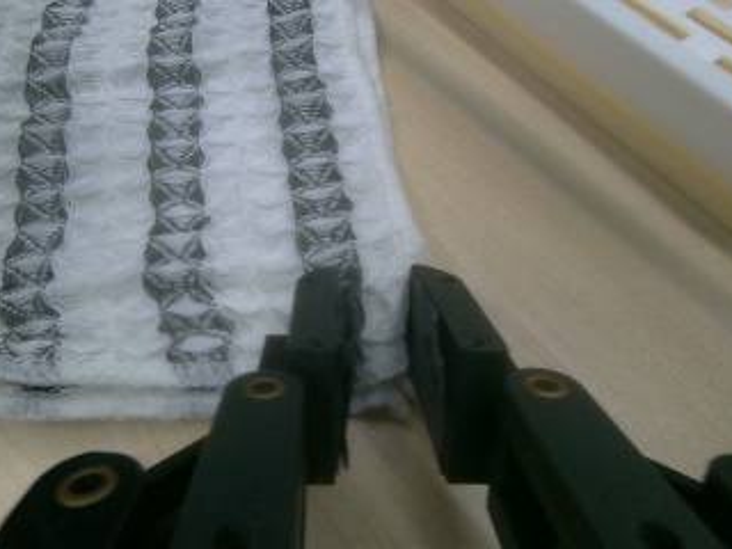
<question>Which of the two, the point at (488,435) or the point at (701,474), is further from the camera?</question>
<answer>The point at (701,474) is the more distant one.</answer>
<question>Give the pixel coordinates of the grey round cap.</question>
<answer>I don't see a grey round cap.</answer>
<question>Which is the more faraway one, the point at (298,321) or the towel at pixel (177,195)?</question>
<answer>The farther one is the towel at pixel (177,195).</answer>
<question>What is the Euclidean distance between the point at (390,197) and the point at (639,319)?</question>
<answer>About 62 mm apart.</answer>
